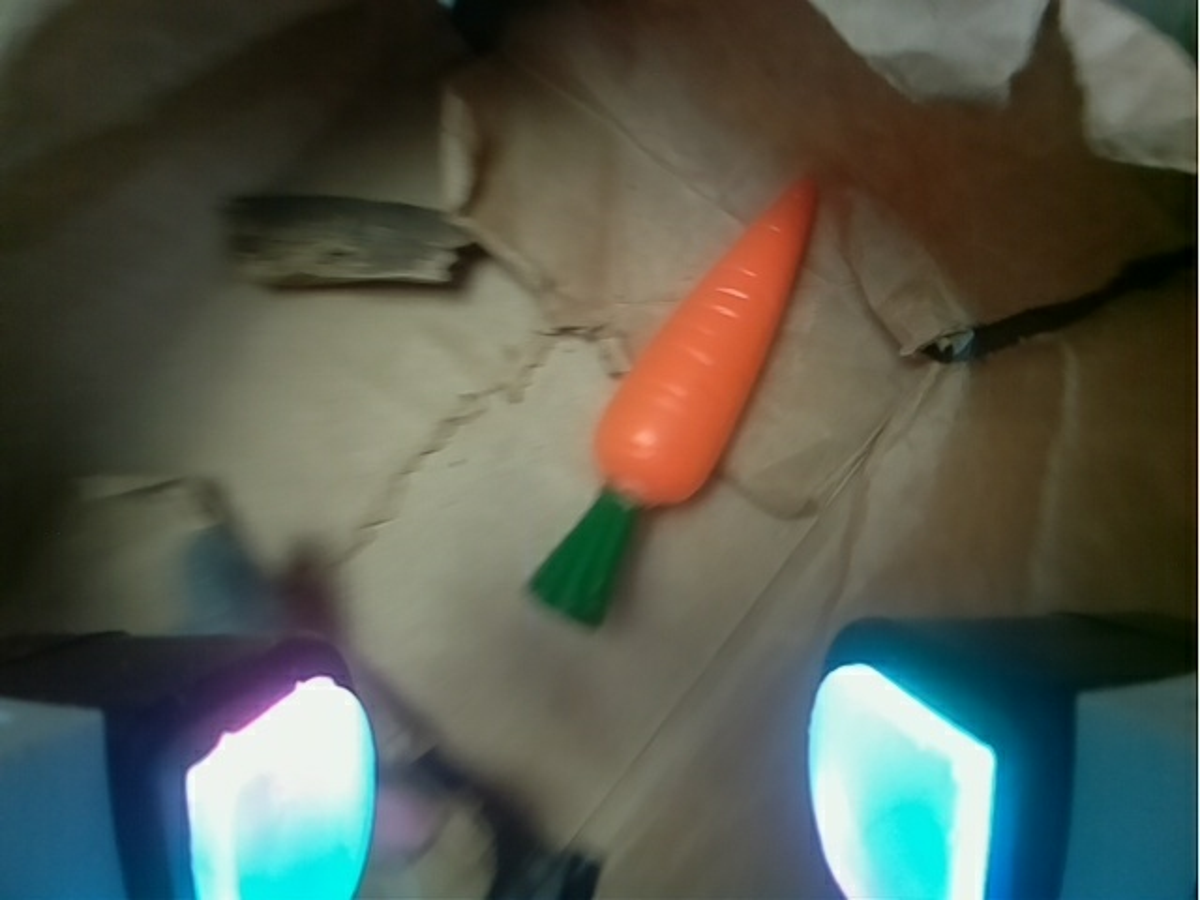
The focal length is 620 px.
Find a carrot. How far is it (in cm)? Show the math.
Location: (668, 422)
Opposite edges: (632, 370), (736, 422)
Apparent span = √((736 - 632)² + (422 - 370)²) = 116 px
Actual span ≈ 2.7 cm
Depth = focal length × actual span / apparent span = 620 × 2.7 / 116 = 14.4 cm
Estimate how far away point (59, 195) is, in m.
0.125
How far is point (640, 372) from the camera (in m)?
0.146
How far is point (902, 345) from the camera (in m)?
0.153
